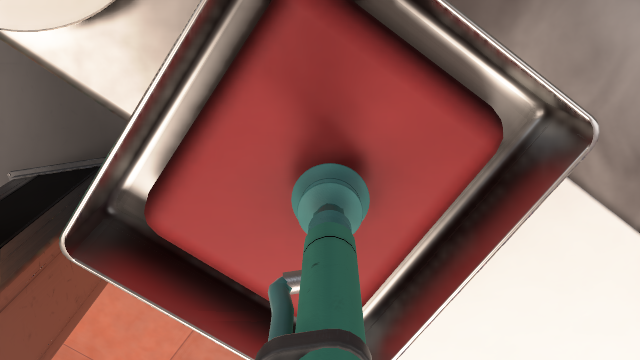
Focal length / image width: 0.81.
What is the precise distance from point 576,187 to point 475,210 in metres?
0.112

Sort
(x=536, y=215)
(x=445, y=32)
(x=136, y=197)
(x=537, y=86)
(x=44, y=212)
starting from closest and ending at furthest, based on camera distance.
(x=537, y=86) → (x=445, y=32) → (x=136, y=197) → (x=536, y=215) → (x=44, y=212)

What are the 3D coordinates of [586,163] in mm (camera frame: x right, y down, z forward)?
(169, -10, 330)

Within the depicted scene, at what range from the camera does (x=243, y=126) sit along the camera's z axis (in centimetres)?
22.1

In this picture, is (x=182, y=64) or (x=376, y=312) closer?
(x=182, y=64)

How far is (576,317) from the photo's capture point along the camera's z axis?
364 millimetres

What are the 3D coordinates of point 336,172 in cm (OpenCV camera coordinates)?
(0.7, -0.3, 21.1)

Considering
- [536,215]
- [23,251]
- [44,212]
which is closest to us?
[536,215]

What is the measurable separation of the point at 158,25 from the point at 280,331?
23.1cm

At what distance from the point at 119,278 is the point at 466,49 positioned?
0.191 meters

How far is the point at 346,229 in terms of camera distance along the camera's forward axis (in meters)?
0.176

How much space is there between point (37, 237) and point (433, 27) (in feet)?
2.007

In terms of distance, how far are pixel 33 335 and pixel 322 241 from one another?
1.828 feet

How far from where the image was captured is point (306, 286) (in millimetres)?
144

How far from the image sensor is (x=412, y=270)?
27.9cm

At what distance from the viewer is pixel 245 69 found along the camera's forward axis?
0.215m

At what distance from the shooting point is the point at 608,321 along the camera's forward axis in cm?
36.4

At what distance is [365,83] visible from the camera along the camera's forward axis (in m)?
0.214

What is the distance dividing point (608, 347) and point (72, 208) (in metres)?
0.684

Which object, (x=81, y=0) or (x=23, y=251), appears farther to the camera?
(x=23, y=251)

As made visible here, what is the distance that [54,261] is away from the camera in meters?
0.647

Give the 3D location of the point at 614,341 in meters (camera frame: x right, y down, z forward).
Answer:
(0.210, 0.115, 0.370)

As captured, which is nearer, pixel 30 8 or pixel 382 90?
pixel 382 90
